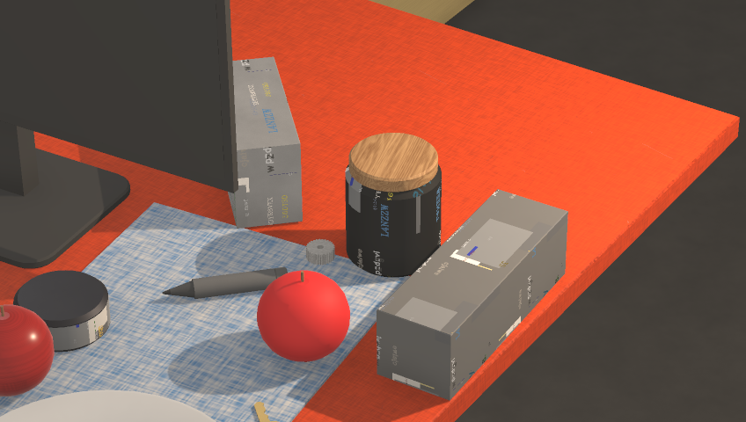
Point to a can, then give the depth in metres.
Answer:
[68,307], 2.089 metres

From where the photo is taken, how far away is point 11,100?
2.21 m

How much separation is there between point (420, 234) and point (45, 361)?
1.216 feet

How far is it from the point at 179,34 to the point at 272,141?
19.0cm

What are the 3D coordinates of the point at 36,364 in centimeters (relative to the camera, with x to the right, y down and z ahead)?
(-28.8, 13.1, 200.7)

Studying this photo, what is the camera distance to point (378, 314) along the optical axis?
2.03 m

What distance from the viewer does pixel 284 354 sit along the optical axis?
2052 mm

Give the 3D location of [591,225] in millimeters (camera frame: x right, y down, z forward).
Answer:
(210, 14, 2258)

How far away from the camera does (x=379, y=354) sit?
6.732 feet

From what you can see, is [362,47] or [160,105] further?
[362,47]

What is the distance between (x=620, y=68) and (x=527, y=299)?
5.597 feet

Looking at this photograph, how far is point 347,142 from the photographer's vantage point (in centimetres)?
238.4

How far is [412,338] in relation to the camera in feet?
6.63

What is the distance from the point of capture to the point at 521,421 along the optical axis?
3038 millimetres

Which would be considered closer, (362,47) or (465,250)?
(465,250)

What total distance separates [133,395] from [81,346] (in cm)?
10.6

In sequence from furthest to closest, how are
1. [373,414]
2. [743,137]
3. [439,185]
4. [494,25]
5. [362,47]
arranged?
[494,25] → [743,137] → [362,47] → [439,185] → [373,414]

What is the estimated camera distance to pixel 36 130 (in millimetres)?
2217
